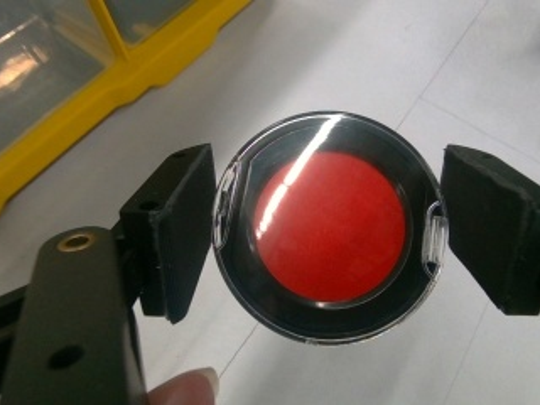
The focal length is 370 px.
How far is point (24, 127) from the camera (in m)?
0.212
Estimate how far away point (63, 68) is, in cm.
22.6
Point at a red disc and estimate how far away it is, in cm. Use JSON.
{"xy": [329, 218], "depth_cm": 8.9}
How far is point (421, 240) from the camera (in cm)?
8.7
